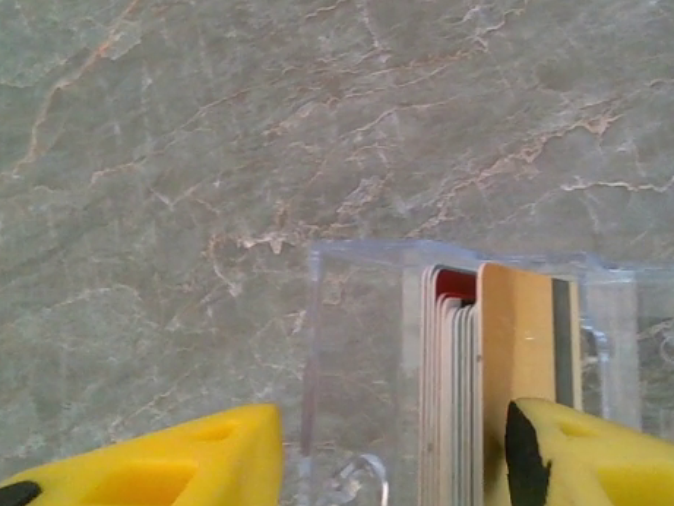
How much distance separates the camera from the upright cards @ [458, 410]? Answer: I'd estimate 0.098 m.
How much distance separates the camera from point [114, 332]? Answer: I'd estimate 0.263 m.
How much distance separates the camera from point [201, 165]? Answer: I'd estimate 0.253 m.
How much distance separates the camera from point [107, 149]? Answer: I'd estimate 0.281 m.
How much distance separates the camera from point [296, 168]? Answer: I'd estimate 0.231 m.
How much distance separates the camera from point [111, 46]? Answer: I'd estimate 0.290 m.
